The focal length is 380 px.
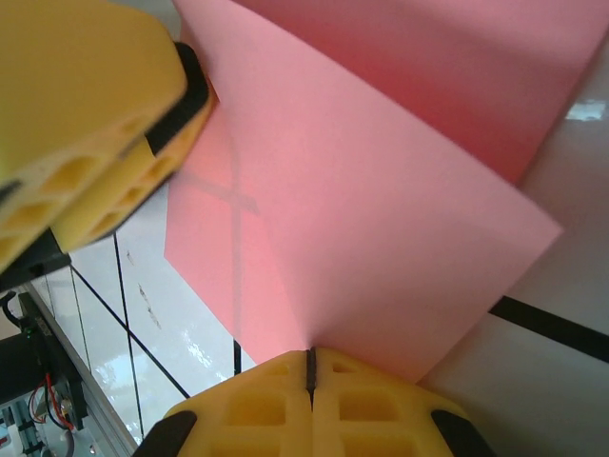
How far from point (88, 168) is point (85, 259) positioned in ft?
0.623

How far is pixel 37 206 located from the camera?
7.2 cm

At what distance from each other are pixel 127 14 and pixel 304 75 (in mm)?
34

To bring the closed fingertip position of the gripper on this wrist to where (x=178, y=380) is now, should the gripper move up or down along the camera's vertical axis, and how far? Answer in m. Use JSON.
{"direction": "down", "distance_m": 0.033}

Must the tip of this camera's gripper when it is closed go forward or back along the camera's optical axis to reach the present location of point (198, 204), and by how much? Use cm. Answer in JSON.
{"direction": "forward", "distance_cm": 2.6}

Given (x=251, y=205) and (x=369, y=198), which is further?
(x=251, y=205)

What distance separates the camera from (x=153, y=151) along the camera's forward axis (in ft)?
0.304

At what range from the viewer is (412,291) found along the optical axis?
71 mm

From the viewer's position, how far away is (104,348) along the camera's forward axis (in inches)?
10.03

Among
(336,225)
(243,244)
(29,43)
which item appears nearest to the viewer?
(29,43)

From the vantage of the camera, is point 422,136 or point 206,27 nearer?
point 422,136

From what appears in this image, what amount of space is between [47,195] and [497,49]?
7.8 cm

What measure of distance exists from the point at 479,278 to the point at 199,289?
3.87 inches

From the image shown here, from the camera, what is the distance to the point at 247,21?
0.082 meters

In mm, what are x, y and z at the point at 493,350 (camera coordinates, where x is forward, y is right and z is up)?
(63, 32, -20)

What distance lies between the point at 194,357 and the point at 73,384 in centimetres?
27.4

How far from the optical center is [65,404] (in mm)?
355

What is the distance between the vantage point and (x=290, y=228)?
9.1cm

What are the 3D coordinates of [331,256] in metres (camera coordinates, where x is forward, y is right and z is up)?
(0.084, 0.006, -0.005)

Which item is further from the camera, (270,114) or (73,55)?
(270,114)

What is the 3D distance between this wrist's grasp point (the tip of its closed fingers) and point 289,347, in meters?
0.012

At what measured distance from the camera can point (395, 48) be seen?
2.46 inches

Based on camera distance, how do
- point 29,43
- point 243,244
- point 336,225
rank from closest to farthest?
point 29,43
point 336,225
point 243,244

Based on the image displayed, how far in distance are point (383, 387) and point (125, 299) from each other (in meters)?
0.166

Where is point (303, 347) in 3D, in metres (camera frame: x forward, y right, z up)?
(0.099, 0.000, -0.030)

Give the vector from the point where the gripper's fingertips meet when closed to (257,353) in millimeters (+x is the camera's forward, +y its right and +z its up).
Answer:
(23, -17, -3)

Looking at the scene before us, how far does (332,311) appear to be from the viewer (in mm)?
88
